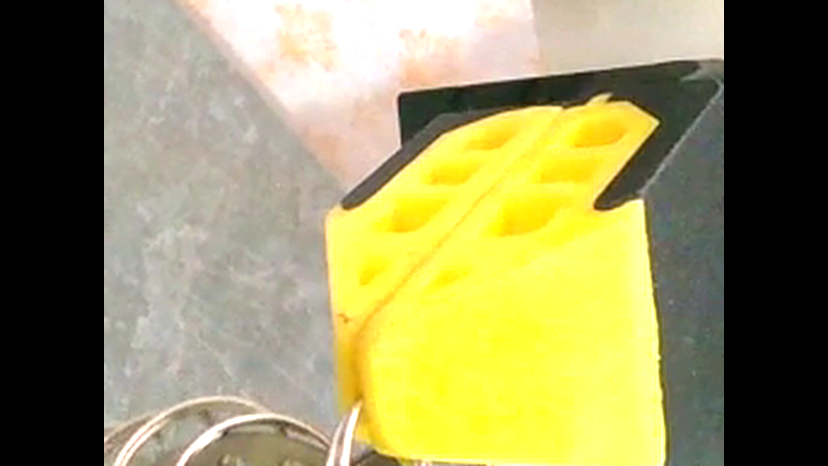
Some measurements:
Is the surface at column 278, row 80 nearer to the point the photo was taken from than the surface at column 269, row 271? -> no
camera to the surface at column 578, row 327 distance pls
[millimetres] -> 111 millimeters
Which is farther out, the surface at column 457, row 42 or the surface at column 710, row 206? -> the surface at column 457, row 42
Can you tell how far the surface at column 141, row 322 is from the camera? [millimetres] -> 479 millimeters
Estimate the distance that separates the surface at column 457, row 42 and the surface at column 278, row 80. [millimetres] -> 142 millimeters
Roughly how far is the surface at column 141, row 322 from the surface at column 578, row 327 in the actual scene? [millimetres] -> 401 millimeters
